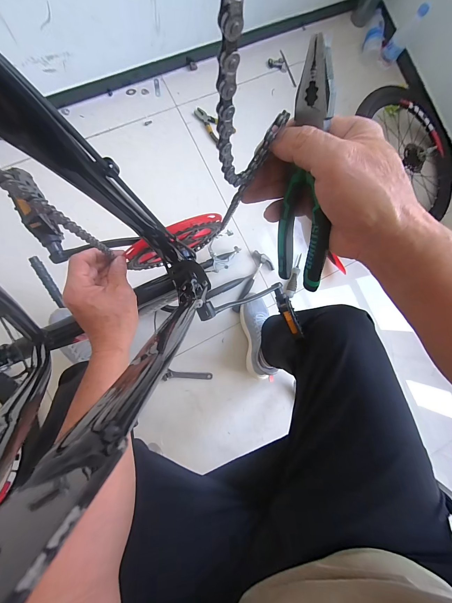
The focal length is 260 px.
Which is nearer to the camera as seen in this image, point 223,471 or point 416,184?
point 223,471

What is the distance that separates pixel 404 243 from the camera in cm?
18.5

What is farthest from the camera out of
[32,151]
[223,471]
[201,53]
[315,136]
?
[201,53]

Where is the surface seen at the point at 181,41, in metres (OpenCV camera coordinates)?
(-0.145, -0.842, 0.840)

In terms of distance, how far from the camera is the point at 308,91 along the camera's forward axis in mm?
189

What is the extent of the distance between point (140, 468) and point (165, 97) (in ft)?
3.65

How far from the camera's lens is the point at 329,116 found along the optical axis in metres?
0.19

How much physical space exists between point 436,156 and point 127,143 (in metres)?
1.16

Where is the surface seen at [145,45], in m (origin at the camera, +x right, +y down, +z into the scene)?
(-0.252, -0.803, 0.812)

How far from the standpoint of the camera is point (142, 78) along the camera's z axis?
90.0cm

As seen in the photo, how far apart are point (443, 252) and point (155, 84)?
1.11 meters

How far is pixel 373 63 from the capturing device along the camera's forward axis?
3.340ft

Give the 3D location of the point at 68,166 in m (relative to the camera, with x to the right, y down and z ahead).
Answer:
(-0.092, -0.078, 0.151)

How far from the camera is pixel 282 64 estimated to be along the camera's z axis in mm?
979

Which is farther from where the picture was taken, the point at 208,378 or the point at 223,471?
the point at 208,378

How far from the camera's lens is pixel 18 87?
104mm

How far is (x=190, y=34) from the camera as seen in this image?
2.718ft

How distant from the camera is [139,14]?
0.73 metres

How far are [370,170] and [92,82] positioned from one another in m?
1.06

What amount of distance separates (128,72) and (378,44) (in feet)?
3.09

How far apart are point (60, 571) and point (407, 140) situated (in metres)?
1.38

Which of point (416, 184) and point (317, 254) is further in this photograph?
point (416, 184)

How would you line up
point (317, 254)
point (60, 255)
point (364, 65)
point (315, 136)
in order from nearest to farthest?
point (315, 136), point (317, 254), point (60, 255), point (364, 65)
